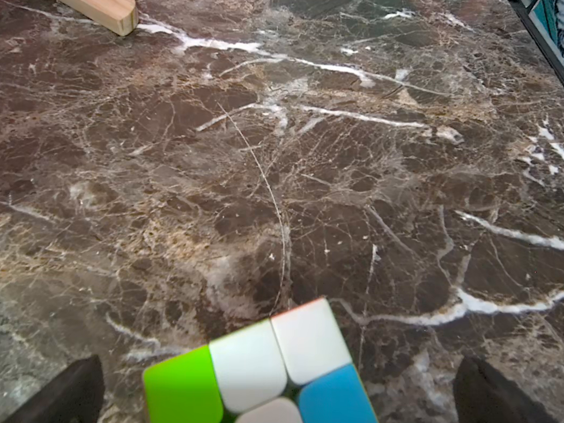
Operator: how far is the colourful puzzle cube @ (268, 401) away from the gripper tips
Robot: 0.006 meters
